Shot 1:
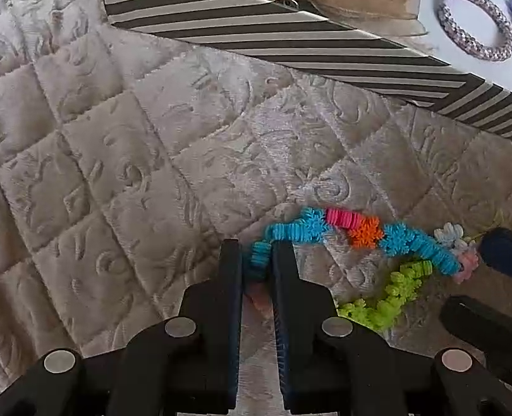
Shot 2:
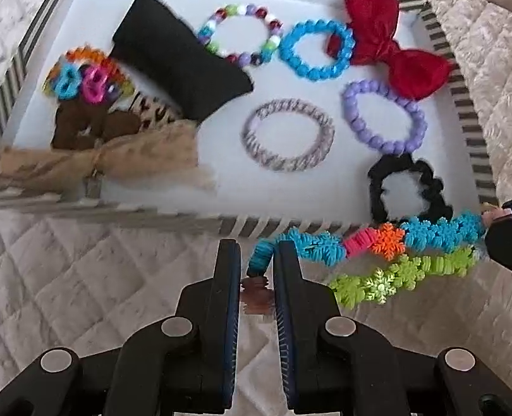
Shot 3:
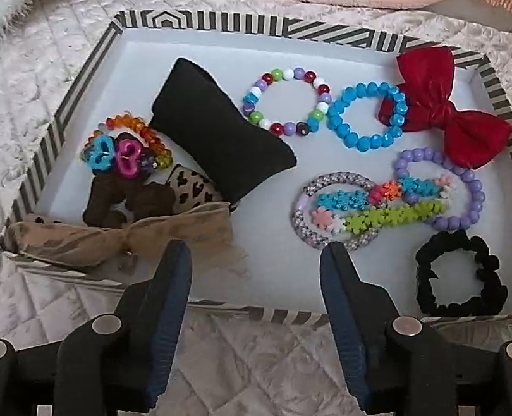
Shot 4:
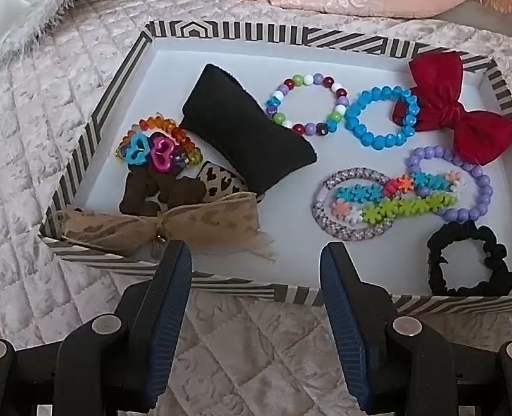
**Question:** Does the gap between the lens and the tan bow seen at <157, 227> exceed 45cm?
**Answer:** no

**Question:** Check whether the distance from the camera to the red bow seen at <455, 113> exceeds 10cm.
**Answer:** yes

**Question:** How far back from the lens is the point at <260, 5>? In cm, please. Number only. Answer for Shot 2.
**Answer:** 30.5

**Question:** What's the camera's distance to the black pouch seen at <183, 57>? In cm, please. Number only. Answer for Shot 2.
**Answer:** 22.6

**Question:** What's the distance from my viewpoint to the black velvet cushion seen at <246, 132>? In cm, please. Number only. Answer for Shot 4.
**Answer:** 25.1

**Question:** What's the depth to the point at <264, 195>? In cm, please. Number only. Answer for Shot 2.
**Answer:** 23.9

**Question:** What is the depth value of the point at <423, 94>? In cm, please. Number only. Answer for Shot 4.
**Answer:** 29.1

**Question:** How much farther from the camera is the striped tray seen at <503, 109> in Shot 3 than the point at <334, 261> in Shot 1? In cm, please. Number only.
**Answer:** 11.8

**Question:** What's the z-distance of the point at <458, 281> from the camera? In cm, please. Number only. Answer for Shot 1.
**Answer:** 14.6

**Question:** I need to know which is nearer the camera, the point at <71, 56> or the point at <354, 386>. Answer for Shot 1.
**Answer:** point at <354, 386>

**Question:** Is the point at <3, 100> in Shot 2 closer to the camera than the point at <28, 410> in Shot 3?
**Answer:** no

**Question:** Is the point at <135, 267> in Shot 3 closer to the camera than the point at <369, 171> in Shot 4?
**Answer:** yes

